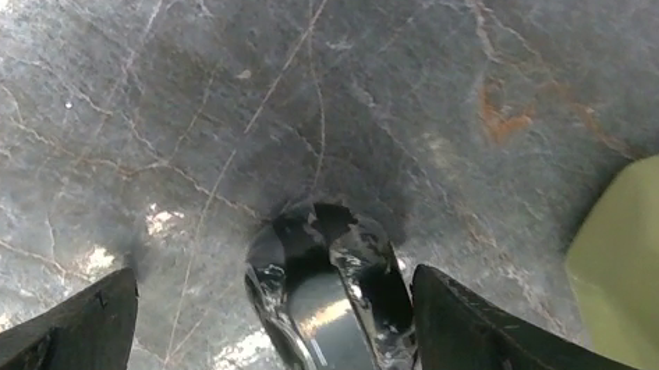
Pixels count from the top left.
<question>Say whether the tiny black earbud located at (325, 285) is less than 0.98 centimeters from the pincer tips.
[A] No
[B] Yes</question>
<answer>[A]</answer>
